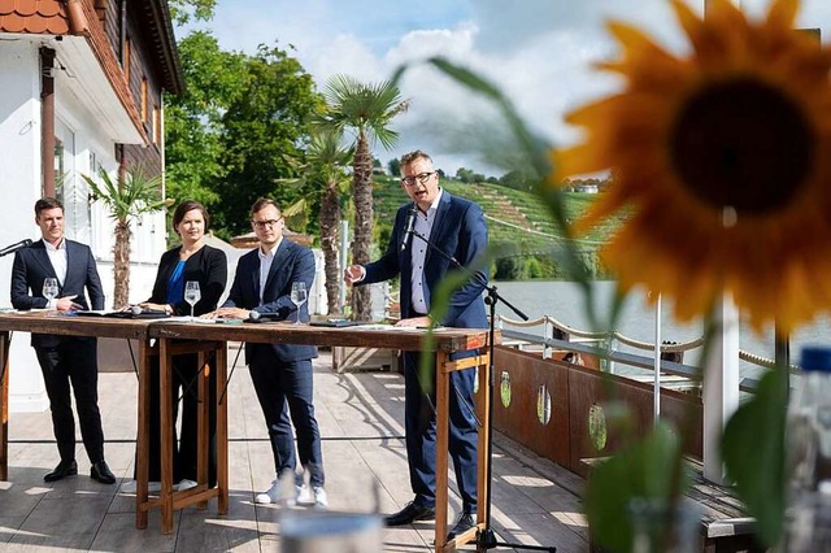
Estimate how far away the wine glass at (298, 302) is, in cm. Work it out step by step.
Endpoints: (298, 281), (298, 323)
Real size ~ 17.4 cm
Size in the image = 323 - 281 = 42 px
Focal length ~ 1050 px
Depth = focal length * real size / size in the image = 1050 * 17.4 / 42 = 435.0 cm
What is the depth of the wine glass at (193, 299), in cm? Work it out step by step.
Endpoints: (192, 281), (192, 316)
Real size ~ 15.1 cm
Size in the image = 316 - 281 = 35 px
Depth = focal length * real size / size in the image = 1050 * 15.1 / 35 = 453.0 cm
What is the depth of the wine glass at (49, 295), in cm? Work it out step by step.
Endpoints: (50, 277), (50, 309)
Real size ~ 15.2 cm
Size in the image = 309 - 277 = 32 px
Depth = focal length * real size / size in the image = 1050 * 15.2 / 32 = 498.8 cm
